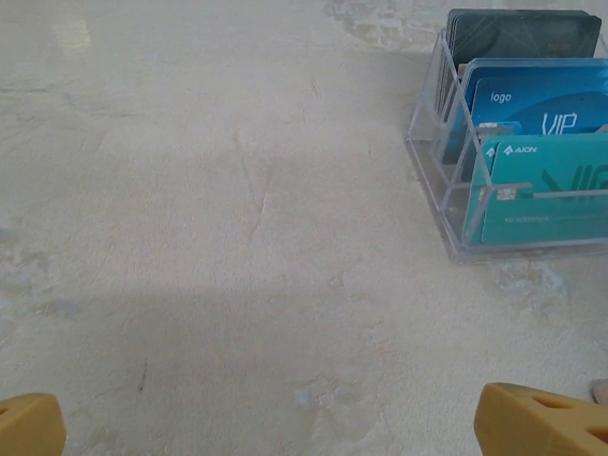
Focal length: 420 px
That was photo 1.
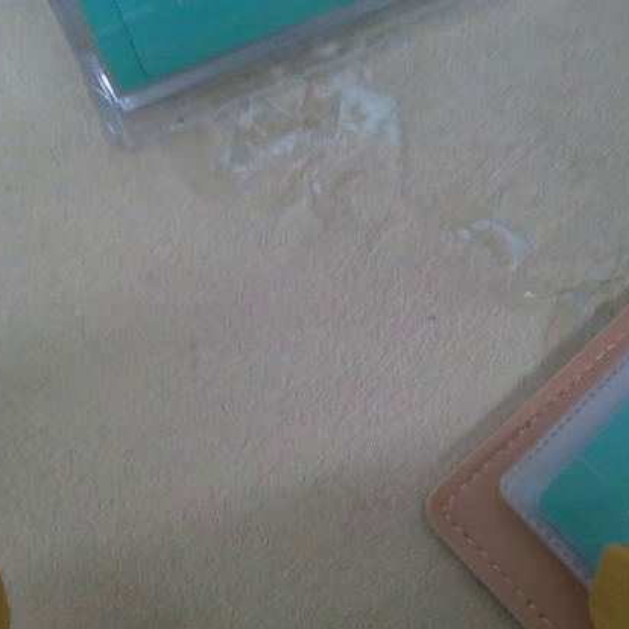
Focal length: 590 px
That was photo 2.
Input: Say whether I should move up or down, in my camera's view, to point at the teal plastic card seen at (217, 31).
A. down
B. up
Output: B
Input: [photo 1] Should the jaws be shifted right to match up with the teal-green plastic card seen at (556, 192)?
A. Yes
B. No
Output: A
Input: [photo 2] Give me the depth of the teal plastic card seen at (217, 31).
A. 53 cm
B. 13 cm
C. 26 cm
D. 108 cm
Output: B
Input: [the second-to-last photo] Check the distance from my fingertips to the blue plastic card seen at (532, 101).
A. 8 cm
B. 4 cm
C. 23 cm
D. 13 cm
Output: C
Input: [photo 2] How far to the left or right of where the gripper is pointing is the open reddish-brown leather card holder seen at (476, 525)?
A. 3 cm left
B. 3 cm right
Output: B
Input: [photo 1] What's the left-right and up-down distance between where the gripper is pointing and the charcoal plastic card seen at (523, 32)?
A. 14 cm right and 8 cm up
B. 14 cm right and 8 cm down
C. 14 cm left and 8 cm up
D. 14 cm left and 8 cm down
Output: A
